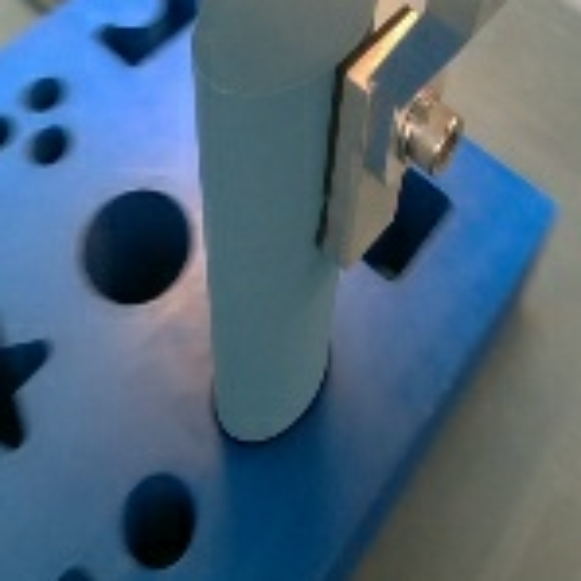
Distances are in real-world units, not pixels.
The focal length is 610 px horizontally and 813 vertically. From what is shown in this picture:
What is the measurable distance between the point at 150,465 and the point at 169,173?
96 mm

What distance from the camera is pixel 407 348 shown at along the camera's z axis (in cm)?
21.1

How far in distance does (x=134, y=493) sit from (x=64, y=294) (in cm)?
6.5

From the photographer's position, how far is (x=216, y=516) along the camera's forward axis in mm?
181

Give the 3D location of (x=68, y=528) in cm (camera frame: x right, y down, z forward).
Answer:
(-6.6, 5.3, 17.7)

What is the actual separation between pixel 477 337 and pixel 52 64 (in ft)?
0.67

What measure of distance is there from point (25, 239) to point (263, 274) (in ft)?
0.41

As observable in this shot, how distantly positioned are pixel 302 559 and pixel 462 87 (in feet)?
0.81

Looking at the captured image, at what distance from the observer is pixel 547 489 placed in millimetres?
241

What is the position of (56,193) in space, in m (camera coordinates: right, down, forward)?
(-0.093, -0.029, 0.238)

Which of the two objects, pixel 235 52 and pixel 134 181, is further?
pixel 134 181

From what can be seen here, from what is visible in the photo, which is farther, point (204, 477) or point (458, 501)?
point (458, 501)

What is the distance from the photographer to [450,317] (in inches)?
8.56

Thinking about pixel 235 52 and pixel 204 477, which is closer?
pixel 235 52

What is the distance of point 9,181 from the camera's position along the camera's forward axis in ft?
0.79

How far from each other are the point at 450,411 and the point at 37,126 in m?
0.20

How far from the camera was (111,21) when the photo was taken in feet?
0.95

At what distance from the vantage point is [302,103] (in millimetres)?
114

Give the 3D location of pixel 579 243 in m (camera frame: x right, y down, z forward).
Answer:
(0.139, -0.017, 0.300)

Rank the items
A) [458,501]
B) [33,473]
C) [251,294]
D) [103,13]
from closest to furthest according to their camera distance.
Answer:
[251,294], [33,473], [458,501], [103,13]

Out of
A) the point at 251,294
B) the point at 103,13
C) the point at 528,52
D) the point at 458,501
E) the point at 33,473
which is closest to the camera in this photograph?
the point at 251,294

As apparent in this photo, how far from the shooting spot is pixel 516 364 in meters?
0.27

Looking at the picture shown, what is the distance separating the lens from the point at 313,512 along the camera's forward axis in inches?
7.18
